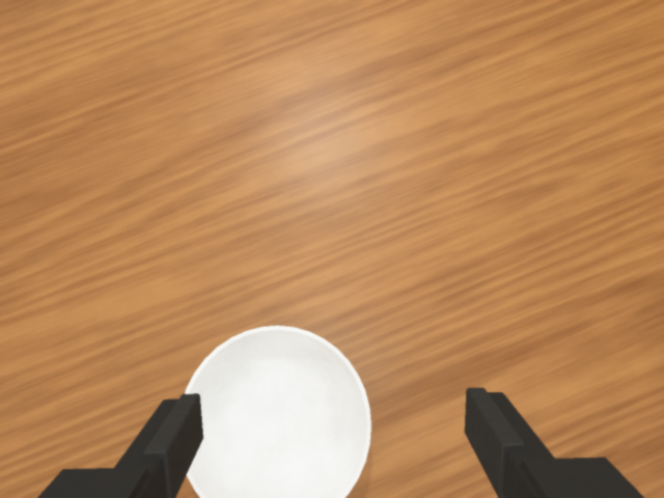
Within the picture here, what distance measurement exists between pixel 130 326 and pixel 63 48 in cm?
31.7

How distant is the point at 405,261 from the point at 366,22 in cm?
26.9

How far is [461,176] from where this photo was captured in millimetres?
420

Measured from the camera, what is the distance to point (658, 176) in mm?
417

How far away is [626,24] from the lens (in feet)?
1.491

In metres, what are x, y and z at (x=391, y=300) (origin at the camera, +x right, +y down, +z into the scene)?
(0.056, 0.048, 0.394)

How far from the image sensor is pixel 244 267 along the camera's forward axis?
403mm

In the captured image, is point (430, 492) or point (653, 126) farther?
point (653, 126)

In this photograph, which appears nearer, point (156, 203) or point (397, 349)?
point (397, 349)

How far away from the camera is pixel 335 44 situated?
0.454 metres

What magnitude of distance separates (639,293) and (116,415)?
49.5 cm

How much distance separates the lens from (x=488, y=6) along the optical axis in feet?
1.514

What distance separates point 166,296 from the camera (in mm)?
398

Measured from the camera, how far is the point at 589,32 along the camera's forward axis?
1.486ft

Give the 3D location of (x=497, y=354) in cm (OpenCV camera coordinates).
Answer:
(15.1, 9.6, 38.3)

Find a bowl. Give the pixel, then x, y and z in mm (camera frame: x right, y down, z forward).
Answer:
[279, 418], at (-46, 150, 370)

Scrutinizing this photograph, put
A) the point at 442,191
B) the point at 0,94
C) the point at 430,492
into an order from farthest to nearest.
1. the point at 0,94
2. the point at 442,191
3. the point at 430,492

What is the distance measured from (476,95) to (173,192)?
0.328m
